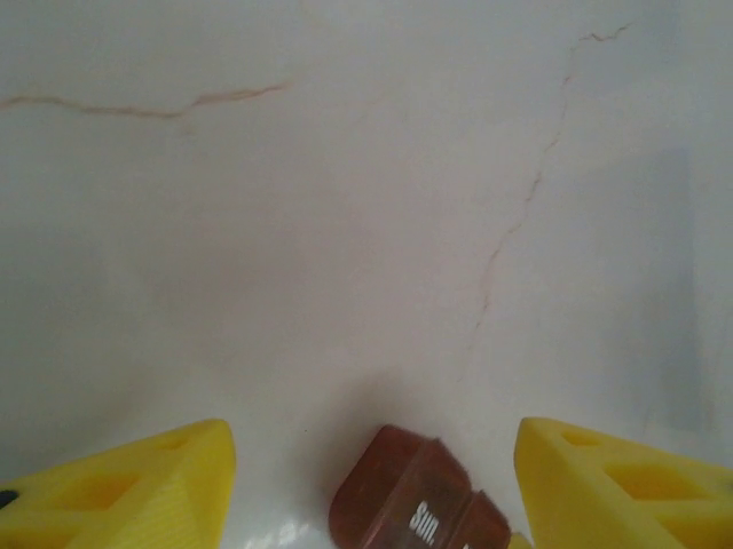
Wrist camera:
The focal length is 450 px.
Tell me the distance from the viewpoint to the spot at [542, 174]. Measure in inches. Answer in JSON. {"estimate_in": 7.9}
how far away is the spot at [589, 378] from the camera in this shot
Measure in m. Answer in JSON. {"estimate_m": 0.225}
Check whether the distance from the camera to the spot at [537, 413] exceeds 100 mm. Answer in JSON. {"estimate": true}
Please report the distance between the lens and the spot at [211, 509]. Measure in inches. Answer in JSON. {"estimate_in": 3.1}
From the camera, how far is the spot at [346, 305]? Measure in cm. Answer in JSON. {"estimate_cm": 13.8}
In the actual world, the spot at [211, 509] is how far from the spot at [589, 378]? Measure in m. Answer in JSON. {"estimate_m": 0.202}
